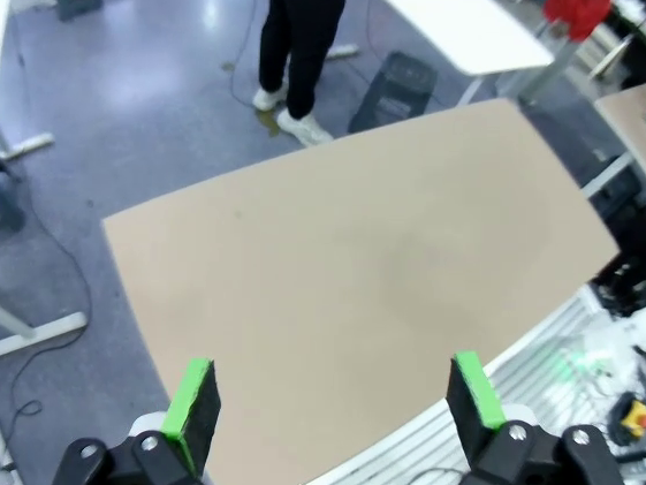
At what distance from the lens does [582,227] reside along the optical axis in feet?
3.342

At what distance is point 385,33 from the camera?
2.703 m

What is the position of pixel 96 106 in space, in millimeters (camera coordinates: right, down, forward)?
(-1225, -736, 1947)

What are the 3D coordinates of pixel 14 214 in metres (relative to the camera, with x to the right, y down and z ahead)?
(-1.379, -0.131, 1.506)

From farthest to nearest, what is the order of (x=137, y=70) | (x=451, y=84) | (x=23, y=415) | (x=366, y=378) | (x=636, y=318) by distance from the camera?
(x=451, y=84) → (x=137, y=70) → (x=23, y=415) → (x=636, y=318) → (x=366, y=378)

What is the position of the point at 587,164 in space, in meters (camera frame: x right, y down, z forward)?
(1.970, -0.596, 2.648)

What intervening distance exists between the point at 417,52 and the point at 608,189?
160.3 centimetres

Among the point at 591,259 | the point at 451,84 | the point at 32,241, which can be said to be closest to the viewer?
the point at 591,259

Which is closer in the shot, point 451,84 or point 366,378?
point 366,378

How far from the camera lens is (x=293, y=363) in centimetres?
70.6

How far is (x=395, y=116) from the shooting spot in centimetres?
228.7

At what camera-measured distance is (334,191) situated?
34.93 inches

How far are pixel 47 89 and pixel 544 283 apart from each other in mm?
2563

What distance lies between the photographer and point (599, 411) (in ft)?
3.007

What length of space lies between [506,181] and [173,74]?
191.8 centimetres

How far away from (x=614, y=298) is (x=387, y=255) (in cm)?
194.6

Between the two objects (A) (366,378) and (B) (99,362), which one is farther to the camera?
(B) (99,362)

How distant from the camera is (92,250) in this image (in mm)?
1612

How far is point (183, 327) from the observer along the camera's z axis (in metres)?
0.693

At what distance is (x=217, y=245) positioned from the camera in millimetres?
776

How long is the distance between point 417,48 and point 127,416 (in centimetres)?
279.4

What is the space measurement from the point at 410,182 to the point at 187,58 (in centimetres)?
189.4

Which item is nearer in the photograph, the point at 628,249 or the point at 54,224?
the point at 54,224
